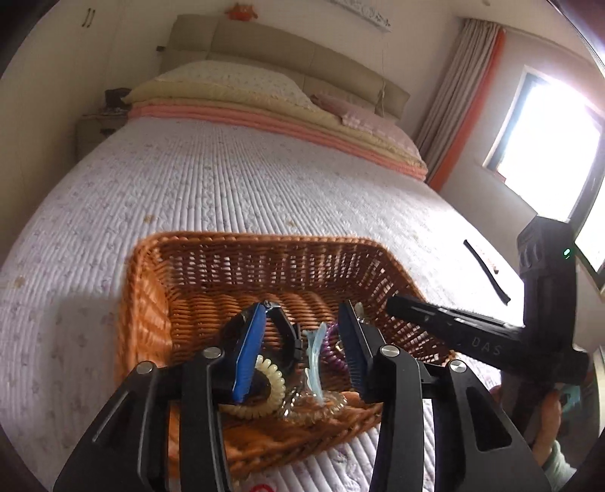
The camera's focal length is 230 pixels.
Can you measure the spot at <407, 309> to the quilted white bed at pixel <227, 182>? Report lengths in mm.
388
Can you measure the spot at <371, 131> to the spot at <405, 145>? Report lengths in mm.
318
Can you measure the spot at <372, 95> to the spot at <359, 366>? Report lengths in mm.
1936
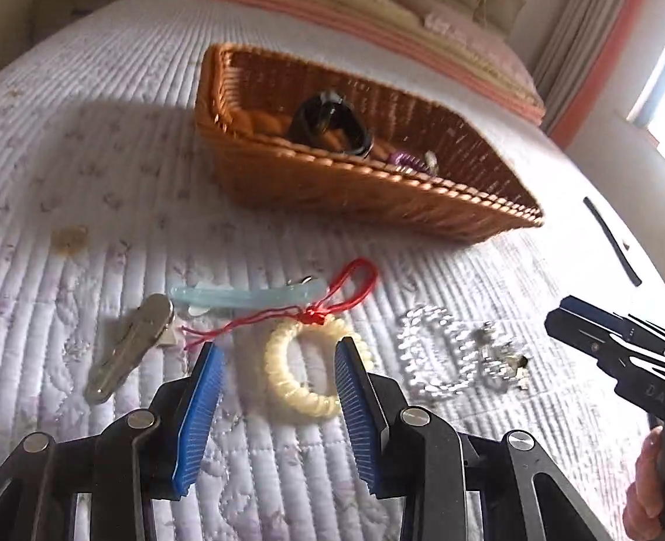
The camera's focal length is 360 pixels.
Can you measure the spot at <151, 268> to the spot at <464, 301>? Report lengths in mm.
210
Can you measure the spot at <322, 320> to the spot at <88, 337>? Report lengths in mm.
107
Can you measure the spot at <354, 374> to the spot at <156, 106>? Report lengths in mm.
289
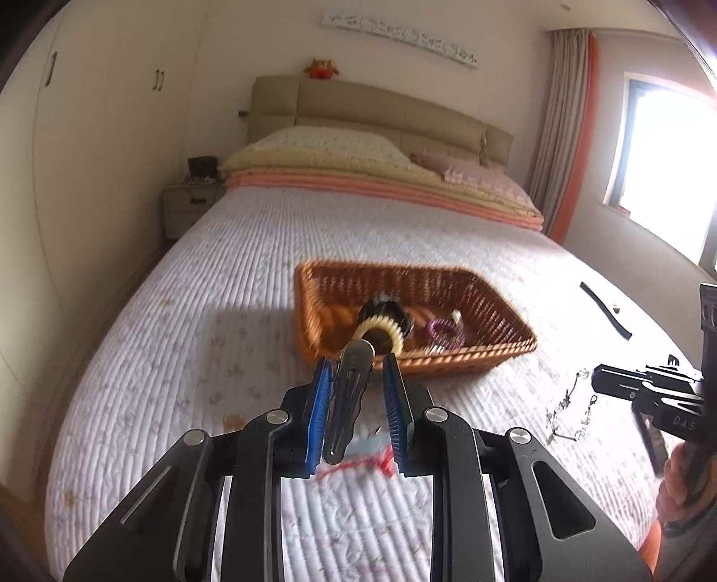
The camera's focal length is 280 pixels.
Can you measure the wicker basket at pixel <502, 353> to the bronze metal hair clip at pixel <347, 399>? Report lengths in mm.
220
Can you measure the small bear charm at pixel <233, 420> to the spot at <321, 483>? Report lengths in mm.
96
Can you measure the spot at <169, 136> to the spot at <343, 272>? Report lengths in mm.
1698
